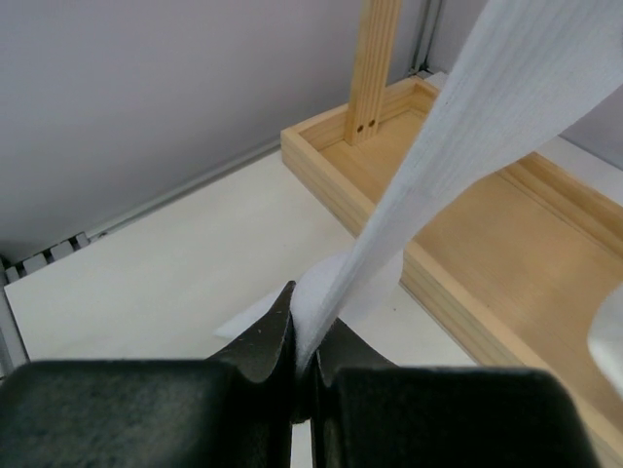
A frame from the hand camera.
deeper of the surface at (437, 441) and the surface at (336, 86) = The surface at (336, 86)
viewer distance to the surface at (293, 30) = 510 mm
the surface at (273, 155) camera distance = 522 mm
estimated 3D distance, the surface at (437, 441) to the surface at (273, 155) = 513 mm
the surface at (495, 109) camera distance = 86 mm
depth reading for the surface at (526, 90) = 88 mm
